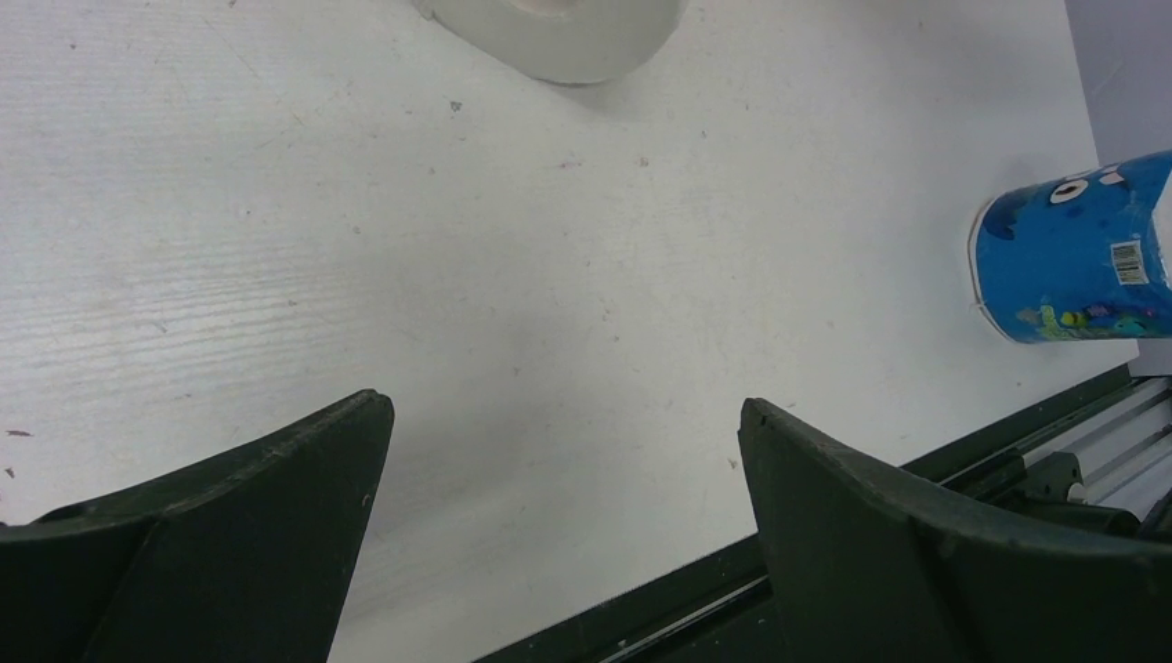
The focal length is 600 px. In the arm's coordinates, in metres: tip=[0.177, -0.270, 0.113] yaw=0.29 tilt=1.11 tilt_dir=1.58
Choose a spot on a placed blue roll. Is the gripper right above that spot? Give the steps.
Placed blue roll: at (1067, 238)
Spot straight below the gripper: (449, 414)
Error right in the picture ≈ 0.355 m
Error up in the picture ≈ 0.111 m
Picture right, in the arm's axes = (cos(yaw), sin(yaw)) = (cos(0.29), sin(0.29)) = (0.958, 0.286)
Picture up, in the arm's axes = (-sin(yaw), cos(yaw)) = (-0.286, 0.958)
Move = error right * picture right + error up * picture up = 0.355 * (0.958, 0.286) + 0.111 * (-0.286, 0.958) = (0.308, 0.208) m
Goal = tip + move = (0.177, -0.270) + (0.308, 0.208) = (0.485, -0.062) m
Distance to move = sqrt(0.308^2 + 0.208^2) = 0.372 m
Lined up (within 0.02 m)? 0.372 >= 0.02, so no
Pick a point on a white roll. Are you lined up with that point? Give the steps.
White roll: at (567, 40)
Spot straight below the gripper: (449, 414)
Error right in the picture ≈ 0.031 m
Error up in the picture ≈ 0.148 m
Picture right, in the arm's axes = (cos(yaw), sin(yaw)) = (cos(0.29), sin(0.29)) = (0.958, 0.286)
Picture up, in the arm's axes = (-sin(yaw), cos(yaw)) = (-0.286, 0.958)
Move = error right * picture right + error up * picture up = 0.031 * (0.958, 0.286) + 0.148 * (-0.286, 0.958) = (-0.013, 0.151) m
Goal = tip + move = (0.177, -0.270) + (-0.013, 0.151) = (0.164, -0.119) m
Distance to move = sqrt((-0.013)^2 + 0.151^2) = 0.152 m
Lined up (within 0.02 m)? 0.152 >= 0.02, so no
